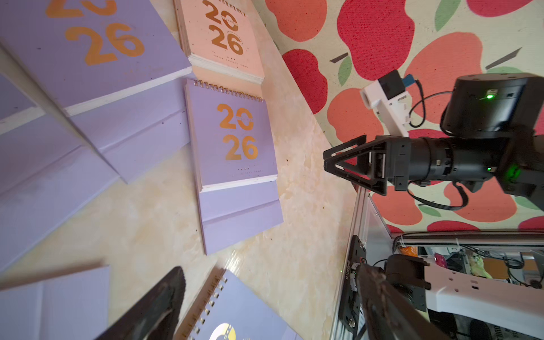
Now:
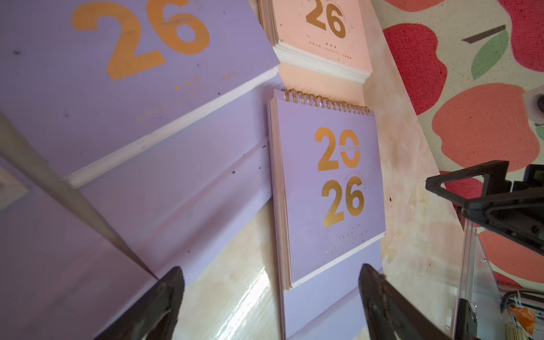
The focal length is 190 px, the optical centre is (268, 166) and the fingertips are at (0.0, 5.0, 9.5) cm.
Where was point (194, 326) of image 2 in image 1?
[140, 204]
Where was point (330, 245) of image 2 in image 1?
[230, 172]
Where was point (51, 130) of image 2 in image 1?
[57, 85]
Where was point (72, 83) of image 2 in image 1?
[66, 65]
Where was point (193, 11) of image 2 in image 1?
[133, 34]
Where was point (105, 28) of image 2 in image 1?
[82, 40]
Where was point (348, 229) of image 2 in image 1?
[245, 166]
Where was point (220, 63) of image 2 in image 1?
[152, 62]
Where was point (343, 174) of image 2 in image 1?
[240, 133]
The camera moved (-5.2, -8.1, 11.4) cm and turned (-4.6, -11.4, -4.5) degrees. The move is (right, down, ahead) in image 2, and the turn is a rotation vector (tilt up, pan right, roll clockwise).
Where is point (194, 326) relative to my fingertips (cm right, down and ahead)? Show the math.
Same point in image 1: (140, 204)
Lens distortion: small
Corrected for the turn = (140, 204) rotated by (4.6, 11.4, 4.5) degrees = (188, 178)
Shift in y = 178 - 326 = -148 px
Pixels from centre = 178 - 166 = 12 px
Depth = (focal length × move down - pixels from centre × move ahead) / shift = (190 × (-8.1) - 12 × 11.4) / (-148) = (-1539 - 136.8) / (-148) = -1675.8 / (-148) = 11.3 cm
Right of the camera ≈ -4.5 cm
Down from the camera ≈ 8.9 cm
From the fingertips = (right, down, depth) - fingertips = (-4.5, 8.9, 11.3) - (0.0, 5.0, 9.5) = (-4.5, 3.9, 1.8) cm
Between the fingers? no
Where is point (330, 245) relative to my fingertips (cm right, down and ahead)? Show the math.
Same point in image 1: (230, 172)
Lens distortion: small
Corrected for the turn = (230, 172) rotated by (4.6, 11.4, 4.5) degrees = (269, 155)
Shift in y = 155 - 245 = -90 px
Pixels from centre = 155 - 166 = -11 px
Depth = (focal length × move down - pixels from centre × move ahead) / shift = (190 × (-8.1) - (-11) × 11.4) / (-90) = (-1539 - (-125.4)) / (-90) = -1413.6 / (-90) = 15.7 cm
Right of the camera ≈ 5.1 cm
Down from the camera ≈ 6.2 cm
From the fingertips = (right, down, depth) - fingertips = (5.1, 6.2, 15.7) - (0.0, 5.0, 9.5) = (5.1, 1.2, 6.2) cm
Between the fingers? no
